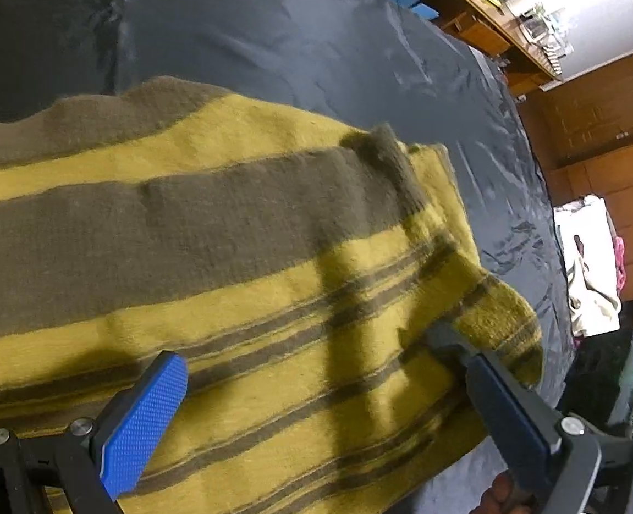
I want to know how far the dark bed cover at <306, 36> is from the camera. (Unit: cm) I'd say 25.2 centimeters.
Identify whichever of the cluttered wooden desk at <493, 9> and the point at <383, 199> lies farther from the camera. The cluttered wooden desk at <493, 9> lies farther out.
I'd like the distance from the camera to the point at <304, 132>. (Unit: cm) Looks like 19.6 centimeters.
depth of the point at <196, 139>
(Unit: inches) Roughly 6.3 inches from the viewpoint.
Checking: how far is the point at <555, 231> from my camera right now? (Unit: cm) Somewhere near 48.5 centimeters.
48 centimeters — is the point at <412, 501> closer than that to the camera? Yes.
